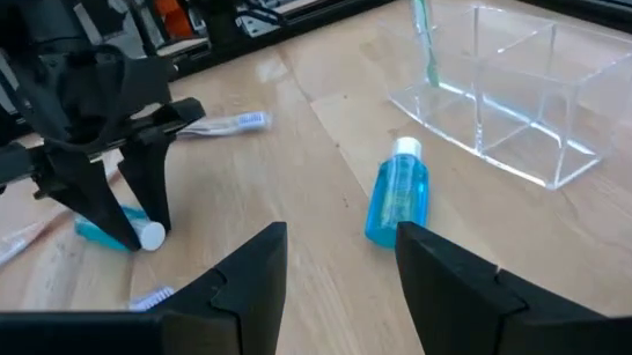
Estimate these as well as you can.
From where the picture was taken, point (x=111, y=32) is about 337.8 cm away.
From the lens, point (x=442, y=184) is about 27.4 cm away.
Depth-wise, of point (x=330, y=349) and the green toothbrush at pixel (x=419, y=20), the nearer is point (x=330, y=349).
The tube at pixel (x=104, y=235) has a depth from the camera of 30.0 cm.
